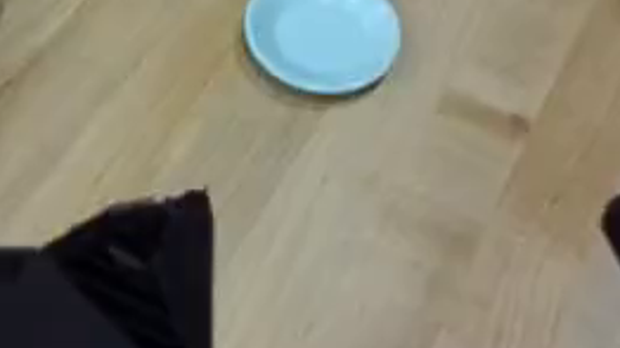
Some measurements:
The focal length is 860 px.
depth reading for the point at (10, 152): 0.385 m.
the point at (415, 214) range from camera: 0.404 m.
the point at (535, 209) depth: 0.416 m.
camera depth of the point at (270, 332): 0.365 m.
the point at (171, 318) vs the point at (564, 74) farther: The point at (564, 74).
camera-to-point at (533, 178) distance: 0.424 m.
